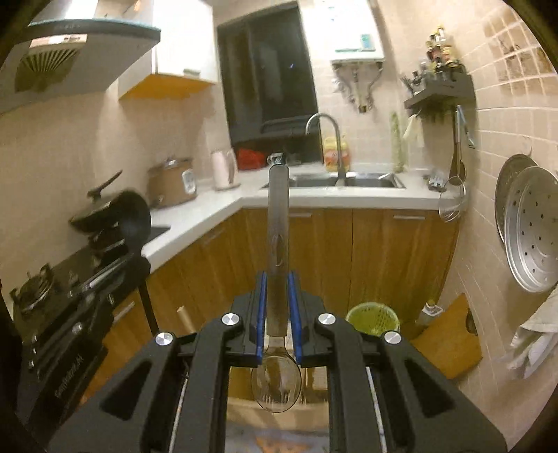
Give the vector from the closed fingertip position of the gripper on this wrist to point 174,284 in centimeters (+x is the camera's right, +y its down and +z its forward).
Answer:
(-34.9, 15.7, 51.2)

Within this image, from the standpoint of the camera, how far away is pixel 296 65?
116.5 centimetres

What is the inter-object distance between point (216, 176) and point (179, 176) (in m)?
0.227

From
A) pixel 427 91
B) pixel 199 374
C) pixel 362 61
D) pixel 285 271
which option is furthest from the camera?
pixel 362 61

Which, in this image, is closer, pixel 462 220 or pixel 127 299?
pixel 127 299

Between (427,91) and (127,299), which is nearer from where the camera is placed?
(127,299)

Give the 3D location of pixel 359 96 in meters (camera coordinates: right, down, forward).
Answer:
(0.497, -0.796, 1.071)

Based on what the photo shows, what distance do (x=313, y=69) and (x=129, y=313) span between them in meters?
1.549

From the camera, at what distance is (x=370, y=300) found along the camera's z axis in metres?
0.999

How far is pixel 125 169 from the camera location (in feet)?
3.024

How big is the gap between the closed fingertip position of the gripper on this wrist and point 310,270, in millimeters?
946

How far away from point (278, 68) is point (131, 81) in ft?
3.217

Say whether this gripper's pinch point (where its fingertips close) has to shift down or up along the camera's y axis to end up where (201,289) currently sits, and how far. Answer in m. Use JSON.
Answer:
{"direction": "down", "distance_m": 0.206}

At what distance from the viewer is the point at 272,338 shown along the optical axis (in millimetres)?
121

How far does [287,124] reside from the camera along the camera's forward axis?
1.379m

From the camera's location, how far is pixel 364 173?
121.9cm

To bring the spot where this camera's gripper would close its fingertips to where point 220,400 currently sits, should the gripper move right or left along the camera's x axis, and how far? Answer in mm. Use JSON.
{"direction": "left", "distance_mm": 18}

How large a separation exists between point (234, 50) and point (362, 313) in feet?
6.601

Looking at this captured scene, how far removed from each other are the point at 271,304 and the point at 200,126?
1454mm

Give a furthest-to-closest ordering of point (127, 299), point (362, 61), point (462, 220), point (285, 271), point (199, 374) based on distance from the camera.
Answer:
point (362, 61) > point (462, 220) > point (127, 299) > point (285, 271) > point (199, 374)

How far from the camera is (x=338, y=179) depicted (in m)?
1.110

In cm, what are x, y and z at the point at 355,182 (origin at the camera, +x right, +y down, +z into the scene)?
(39.5, -22.7, 104.1)

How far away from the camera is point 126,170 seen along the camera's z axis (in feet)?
3.063

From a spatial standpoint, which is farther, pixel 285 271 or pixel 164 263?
pixel 164 263

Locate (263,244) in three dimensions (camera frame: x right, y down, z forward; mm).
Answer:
(-74, 90, 1073)

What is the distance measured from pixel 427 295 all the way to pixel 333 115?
1184 mm

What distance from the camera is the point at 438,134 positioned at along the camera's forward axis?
805mm
